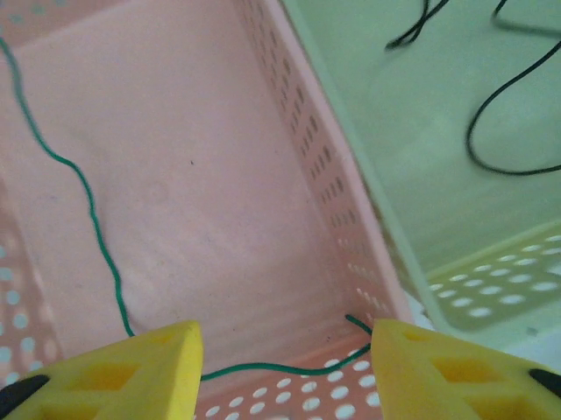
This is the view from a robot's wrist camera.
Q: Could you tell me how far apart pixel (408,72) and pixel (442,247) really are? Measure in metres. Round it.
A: 0.11 metres
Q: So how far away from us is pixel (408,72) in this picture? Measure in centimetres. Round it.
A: 22 centimetres
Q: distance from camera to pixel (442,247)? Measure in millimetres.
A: 214 millimetres
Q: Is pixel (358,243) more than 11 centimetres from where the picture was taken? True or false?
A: true
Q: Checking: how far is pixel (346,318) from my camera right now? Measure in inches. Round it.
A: 8 inches
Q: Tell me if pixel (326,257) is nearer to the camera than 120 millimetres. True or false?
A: false
